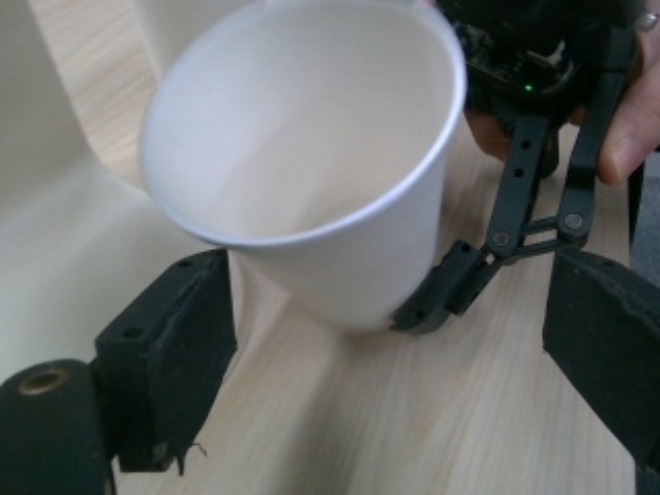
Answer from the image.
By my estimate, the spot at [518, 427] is 15.3 cm from the camera.
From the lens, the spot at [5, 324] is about 15.7 cm away.
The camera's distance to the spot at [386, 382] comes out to 16.4 cm.
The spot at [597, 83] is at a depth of 14.8 cm.
